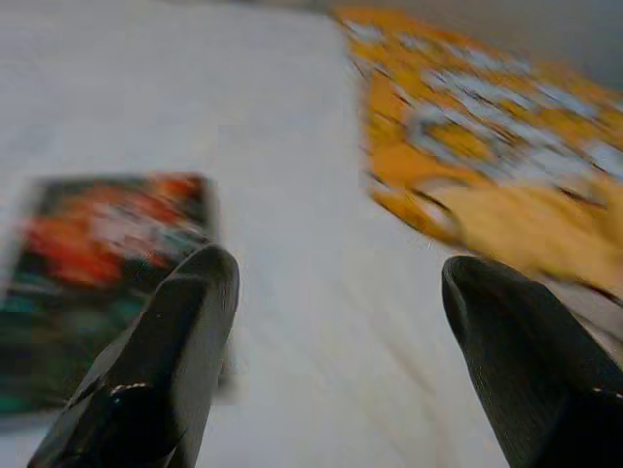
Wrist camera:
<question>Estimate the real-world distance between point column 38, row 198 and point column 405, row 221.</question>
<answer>around 32.0 centimetres</answer>
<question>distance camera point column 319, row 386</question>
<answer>around 25.2 centimetres</answer>
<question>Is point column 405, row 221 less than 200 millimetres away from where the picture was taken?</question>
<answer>no</answer>
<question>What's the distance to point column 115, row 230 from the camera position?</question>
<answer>around 30.6 centimetres</answer>
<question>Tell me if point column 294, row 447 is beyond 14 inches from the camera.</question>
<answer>no</answer>
